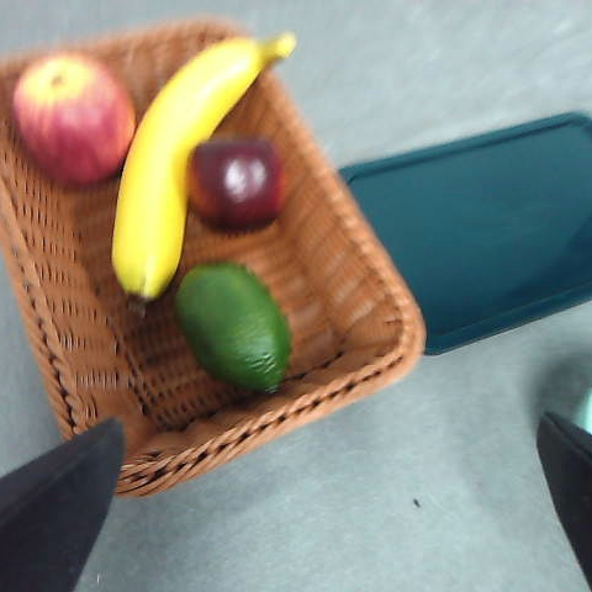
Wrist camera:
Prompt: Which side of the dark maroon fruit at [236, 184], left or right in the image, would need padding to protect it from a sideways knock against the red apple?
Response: left

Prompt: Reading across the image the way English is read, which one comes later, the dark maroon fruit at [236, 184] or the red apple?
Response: the dark maroon fruit

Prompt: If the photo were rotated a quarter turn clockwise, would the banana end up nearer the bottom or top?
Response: top

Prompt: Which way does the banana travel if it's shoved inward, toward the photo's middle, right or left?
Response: right

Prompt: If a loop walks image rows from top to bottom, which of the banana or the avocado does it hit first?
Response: the banana

